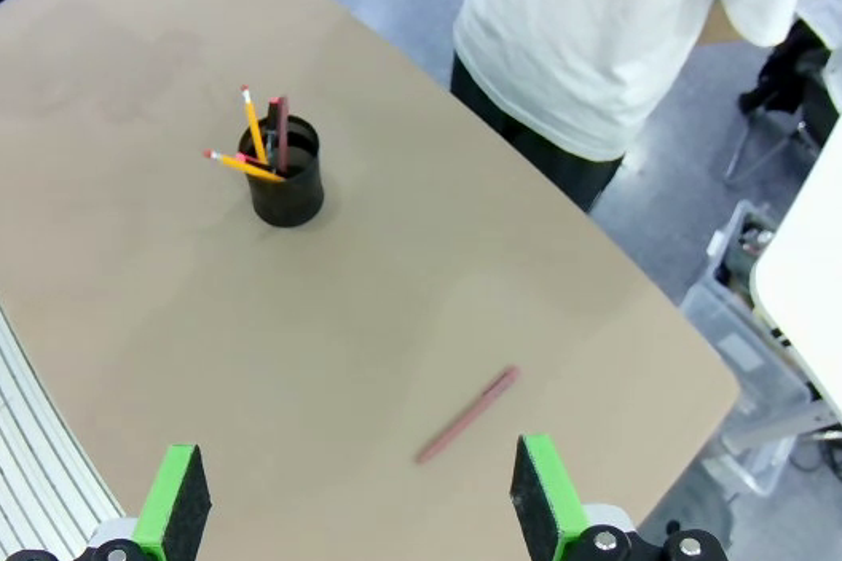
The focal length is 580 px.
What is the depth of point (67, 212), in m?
0.654
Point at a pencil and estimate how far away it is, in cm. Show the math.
Pixel: (512, 372)
Opposite edges: (419, 463), (517, 369)
Size in the image = sqrt((517 - 419)^2 + (463 - 369)^2) = 136 px
Actual size: about 13.9 cm
Depth = focal length * actual size / size in the image = 580 * 13.9 / 136 = 59.3 cm
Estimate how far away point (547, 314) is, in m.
0.600
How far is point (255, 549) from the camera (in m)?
0.517
